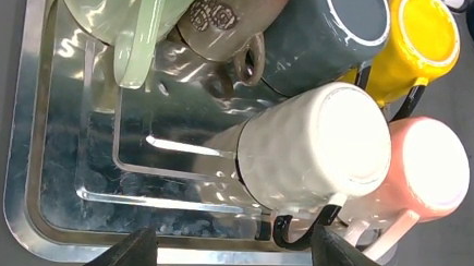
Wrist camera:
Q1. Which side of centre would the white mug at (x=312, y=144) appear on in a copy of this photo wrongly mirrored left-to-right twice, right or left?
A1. right

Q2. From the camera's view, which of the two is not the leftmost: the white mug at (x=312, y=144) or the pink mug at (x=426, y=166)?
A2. the pink mug

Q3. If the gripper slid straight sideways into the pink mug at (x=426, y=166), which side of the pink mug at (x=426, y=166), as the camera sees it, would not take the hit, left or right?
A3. right

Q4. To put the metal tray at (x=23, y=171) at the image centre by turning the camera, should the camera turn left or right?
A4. left

